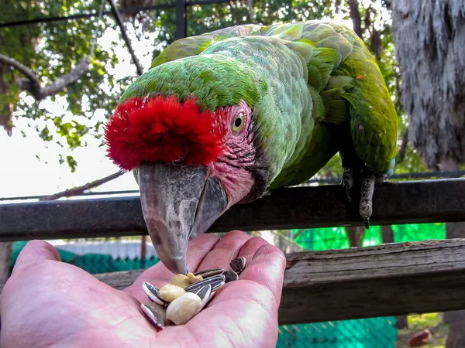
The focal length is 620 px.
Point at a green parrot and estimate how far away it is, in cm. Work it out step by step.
Pixel: (249, 123)
Edge pixels: (119, 165), (382, 81)
Span in the image = √((382 − 119)² + (165 − 81)²) = 276 px
True span ≈ 20.0 cm
Distance from the camera = focal length × true span ÷ span in the image = 620 × 20.0 ÷ 276 = 44.9 cm
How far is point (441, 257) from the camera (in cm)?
51.6
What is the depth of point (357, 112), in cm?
56.2
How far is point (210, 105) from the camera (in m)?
0.407
